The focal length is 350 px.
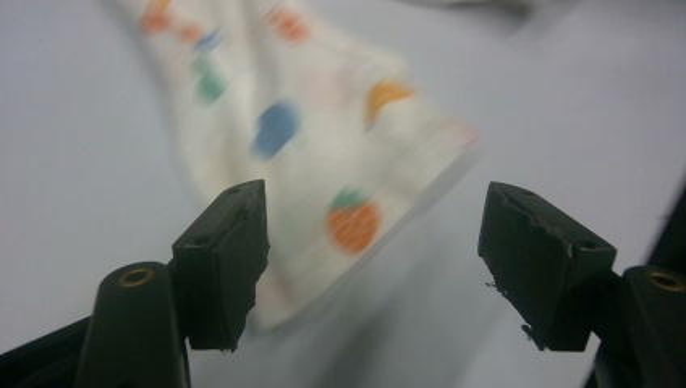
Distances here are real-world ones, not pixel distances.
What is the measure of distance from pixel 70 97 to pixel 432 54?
0.202m

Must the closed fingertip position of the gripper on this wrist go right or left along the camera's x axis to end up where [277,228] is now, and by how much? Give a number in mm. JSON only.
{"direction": "left", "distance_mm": 38}

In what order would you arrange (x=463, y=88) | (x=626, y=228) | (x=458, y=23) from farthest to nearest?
(x=458, y=23) → (x=463, y=88) → (x=626, y=228)

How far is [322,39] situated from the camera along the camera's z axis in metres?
0.212

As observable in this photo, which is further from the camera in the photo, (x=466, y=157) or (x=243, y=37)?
(x=243, y=37)

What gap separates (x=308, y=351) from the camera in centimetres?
13.0

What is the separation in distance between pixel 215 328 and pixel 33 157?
0.155m

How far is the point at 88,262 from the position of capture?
0.140 meters

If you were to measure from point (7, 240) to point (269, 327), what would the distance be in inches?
4.47

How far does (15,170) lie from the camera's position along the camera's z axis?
15.7cm

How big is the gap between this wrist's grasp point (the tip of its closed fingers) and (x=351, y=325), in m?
0.049

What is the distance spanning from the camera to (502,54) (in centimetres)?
21.8

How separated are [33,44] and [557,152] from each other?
294 mm

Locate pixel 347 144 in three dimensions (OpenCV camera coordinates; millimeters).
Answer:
(2, -25, 176)

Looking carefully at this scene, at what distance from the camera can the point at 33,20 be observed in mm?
206

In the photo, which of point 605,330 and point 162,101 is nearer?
point 605,330

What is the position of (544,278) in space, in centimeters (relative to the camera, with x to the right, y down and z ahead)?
(4.3, 1.8, 7.5)

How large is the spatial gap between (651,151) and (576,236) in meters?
0.170

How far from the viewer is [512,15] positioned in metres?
0.238

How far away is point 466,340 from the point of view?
13.6 centimetres

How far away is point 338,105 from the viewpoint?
186mm

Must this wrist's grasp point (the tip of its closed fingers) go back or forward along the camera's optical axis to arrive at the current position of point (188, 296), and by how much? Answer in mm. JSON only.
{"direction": "back", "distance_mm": 44}

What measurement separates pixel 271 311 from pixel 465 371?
0.251ft

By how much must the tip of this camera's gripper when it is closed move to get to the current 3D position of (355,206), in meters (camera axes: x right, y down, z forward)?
(-0.004, -0.002, 0.046)

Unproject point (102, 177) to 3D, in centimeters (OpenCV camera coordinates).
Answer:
(-10.9, -0.8, 15.9)

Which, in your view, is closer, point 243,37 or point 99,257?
point 99,257

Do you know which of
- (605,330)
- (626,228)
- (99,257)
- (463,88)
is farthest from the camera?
(463,88)
